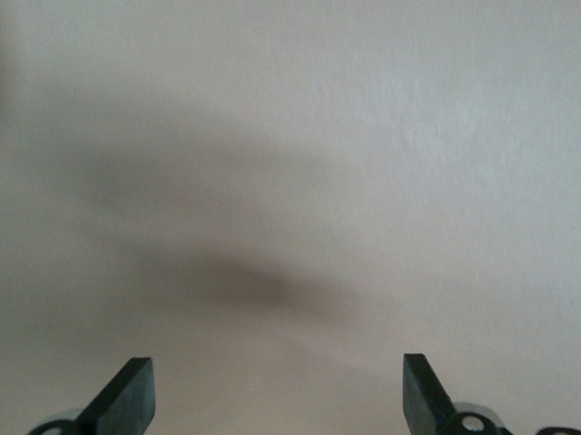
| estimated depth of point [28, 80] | 0.204m |
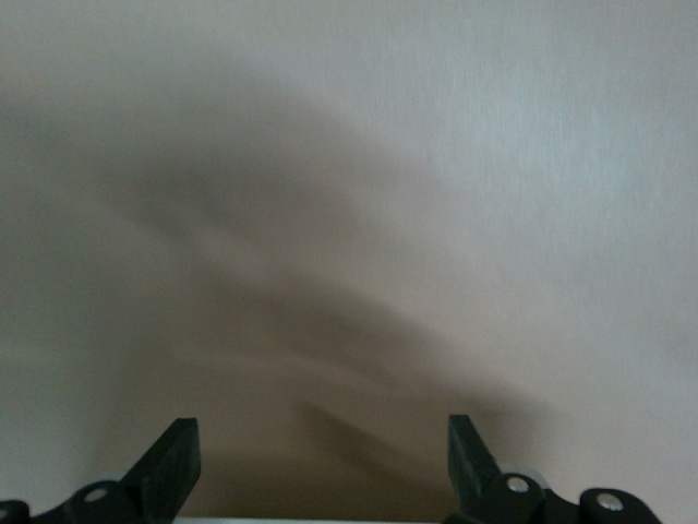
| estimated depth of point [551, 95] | 0.159m |
